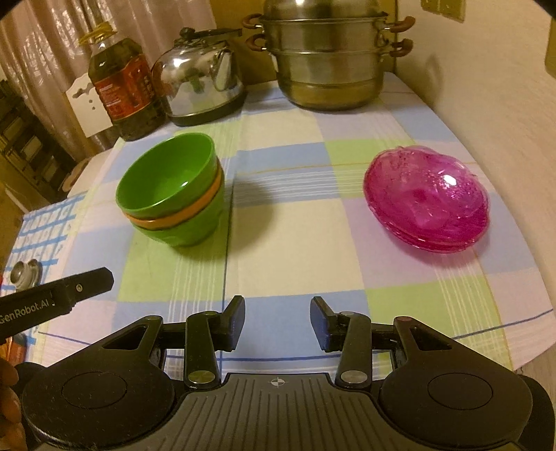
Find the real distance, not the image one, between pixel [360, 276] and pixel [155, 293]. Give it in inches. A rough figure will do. Around 11 in.
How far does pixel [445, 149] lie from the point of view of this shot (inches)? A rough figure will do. Around 16 in.
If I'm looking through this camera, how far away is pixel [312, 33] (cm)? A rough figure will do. Around 37 cm.
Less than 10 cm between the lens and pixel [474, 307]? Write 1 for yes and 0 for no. 0
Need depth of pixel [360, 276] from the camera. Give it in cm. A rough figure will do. Around 30 cm.
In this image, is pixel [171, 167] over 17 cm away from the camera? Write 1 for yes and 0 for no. 1
